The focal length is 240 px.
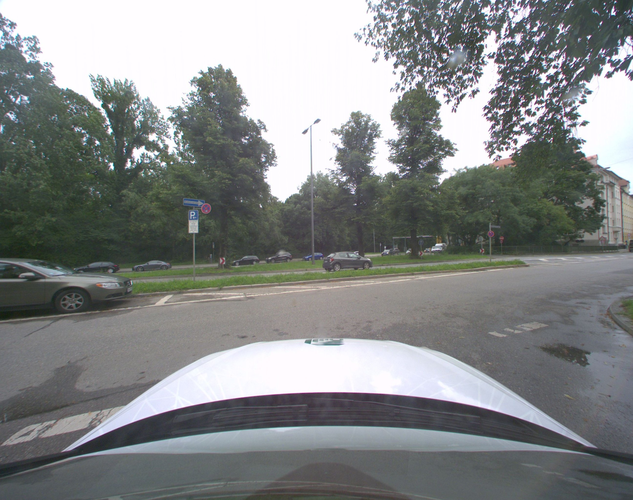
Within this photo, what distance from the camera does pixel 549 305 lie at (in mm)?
6122

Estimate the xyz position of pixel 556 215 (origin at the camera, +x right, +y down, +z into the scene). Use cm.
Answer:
(3639, -501, 3653)

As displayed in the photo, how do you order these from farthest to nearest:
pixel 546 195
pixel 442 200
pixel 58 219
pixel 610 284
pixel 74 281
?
1. pixel 546 195
2. pixel 58 219
3. pixel 442 200
4. pixel 610 284
5. pixel 74 281

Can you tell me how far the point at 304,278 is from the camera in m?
11.0

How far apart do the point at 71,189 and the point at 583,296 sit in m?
47.2

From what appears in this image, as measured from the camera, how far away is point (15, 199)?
27178 mm

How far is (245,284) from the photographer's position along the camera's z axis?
9.94 meters

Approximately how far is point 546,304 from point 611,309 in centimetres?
108

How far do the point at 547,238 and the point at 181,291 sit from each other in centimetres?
5640

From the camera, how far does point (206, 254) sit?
142ft

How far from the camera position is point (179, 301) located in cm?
741

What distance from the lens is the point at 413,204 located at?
25.0 meters

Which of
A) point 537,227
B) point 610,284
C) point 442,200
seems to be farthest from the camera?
point 537,227

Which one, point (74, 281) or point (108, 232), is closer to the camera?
point (74, 281)

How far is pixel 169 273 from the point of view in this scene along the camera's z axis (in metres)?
16.7

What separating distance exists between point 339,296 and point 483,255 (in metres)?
29.2

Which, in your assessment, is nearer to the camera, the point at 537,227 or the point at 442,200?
the point at 442,200

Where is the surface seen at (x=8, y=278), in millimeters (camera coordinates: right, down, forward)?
(-7687, 730, 5822)

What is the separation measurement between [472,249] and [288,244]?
35.8 metres

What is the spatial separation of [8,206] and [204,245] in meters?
22.6

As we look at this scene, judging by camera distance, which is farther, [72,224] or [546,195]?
[546,195]

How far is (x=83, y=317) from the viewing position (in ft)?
19.6

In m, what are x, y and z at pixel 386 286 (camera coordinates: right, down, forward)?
(2.62, 1.48, 9.42)
